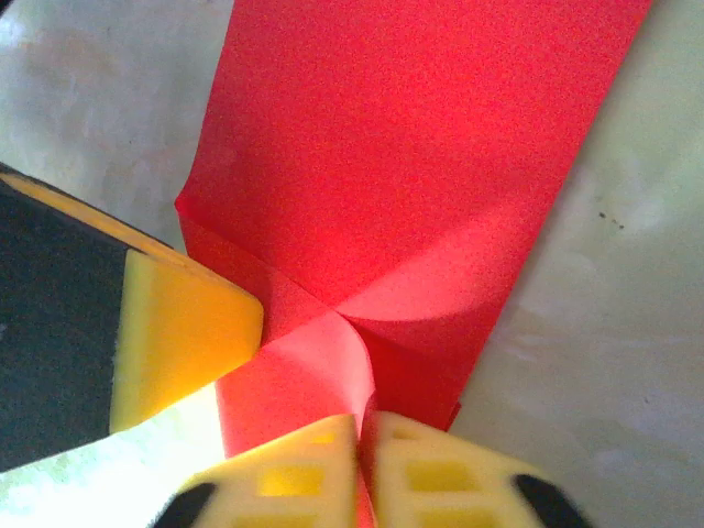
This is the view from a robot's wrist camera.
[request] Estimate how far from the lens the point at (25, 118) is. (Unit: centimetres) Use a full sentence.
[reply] In camera coordinates, the point at (25, 118) has a depth of 18.5 cm.
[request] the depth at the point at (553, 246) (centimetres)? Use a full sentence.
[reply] The point at (553, 246) sits 7.7 cm from the camera.
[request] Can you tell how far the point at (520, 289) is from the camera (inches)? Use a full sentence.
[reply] In camera coordinates, the point at (520, 289) has a depth of 3.1 in.
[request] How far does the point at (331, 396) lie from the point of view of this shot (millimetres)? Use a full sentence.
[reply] The distance from the camera to the point at (331, 396) is 101 mm.
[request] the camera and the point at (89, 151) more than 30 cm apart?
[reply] no
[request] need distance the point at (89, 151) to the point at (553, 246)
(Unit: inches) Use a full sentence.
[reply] The straight-line distance between the point at (89, 151) and the point at (553, 246) is 6.4 in.
